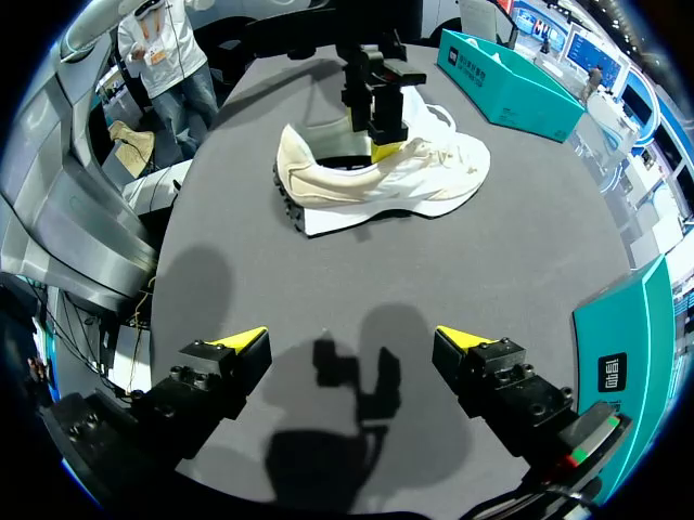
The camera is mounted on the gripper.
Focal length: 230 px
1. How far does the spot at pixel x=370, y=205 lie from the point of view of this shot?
25.3 cm.
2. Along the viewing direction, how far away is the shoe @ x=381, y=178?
21.3 cm.
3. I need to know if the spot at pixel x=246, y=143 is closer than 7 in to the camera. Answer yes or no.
No.
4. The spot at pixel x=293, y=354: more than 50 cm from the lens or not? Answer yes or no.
No.
